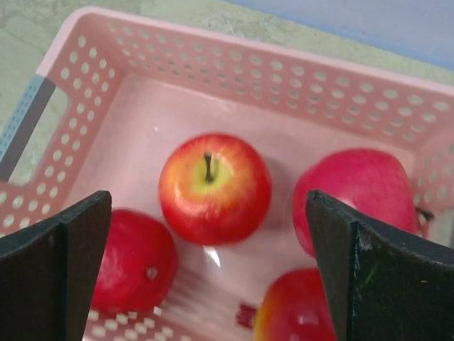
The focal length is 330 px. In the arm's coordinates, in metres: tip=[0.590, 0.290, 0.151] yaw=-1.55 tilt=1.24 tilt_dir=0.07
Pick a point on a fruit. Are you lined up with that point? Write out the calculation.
Fruit: pixel (215, 186)
Where the gripper would land if lowered straight down: (223, 218)
Gap right in the image ≈ -0.004 m
Gap up in the image ≈ 0.019 m
Image right, in the arm's axes = (cos(yaw), sin(yaw)) = (cos(-1.55), sin(-1.55)) = (0.021, -1.000)
Image up, in the arm's axes = (-sin(yaw), cos(yaw)) = (1.000, 0.021)
Move = gap right · image right + gap up · image up = -0.004 · (0.021, -1.000) + 0.019 · (1.000, 0.021) = (0.019, 0.004) m
Target = tip + move = (0.590, 0.290) + (0.019, 0.004) = (0.609, 0.294) m
Length of the move = √(0.019² + 0.004²) = 0.019 m
Lined up (within 0.02 m)? 0.019 < 0.02, so yes
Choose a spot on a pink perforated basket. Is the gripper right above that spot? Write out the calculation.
Pink perforated basket: pixel (146, 83)
Where the gripper would land if lowered straight down: (223, 218)
Gap right in the image ≈ -0.079 m
Gap up in the image ≈ 0.141 m
Image right, in the arm's axes = (cos(yaw), sin(yaw)) = (cos(-1.55), sin(-1.55)) = (0.021, -1.000)
Image up, in the arm's axes = (-sin(yaw), cos(yaw)) = (1.000, 0.021)
Move = gap right · image right + gap up · image up = -0.079 · (0.021, -1.000) + 0.141 · (1.000, 0.021) = (0.139, 0.082) m
Target = tip + move = (0.590, 0.290) + (0.139, 0.082) = (0.729, 0.372) m
Length of the move = √(0.139² + 0.082²) = 0.161 m
Lined up (within 0.02 m)? 0.161 ≥ 0.02, so no
